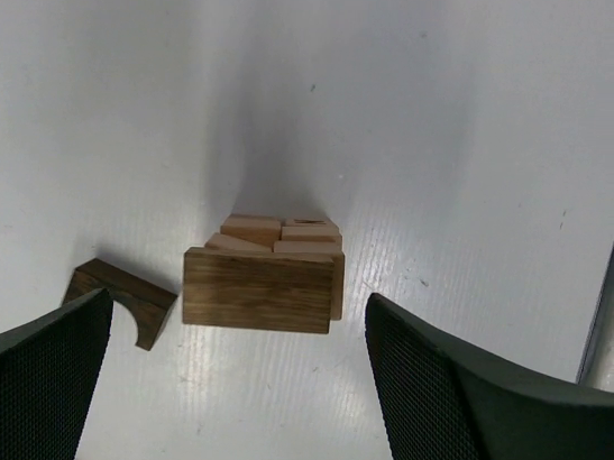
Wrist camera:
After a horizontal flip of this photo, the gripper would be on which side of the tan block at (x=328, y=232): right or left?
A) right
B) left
A
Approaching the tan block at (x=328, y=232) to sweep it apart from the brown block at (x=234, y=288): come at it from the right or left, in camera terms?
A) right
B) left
B
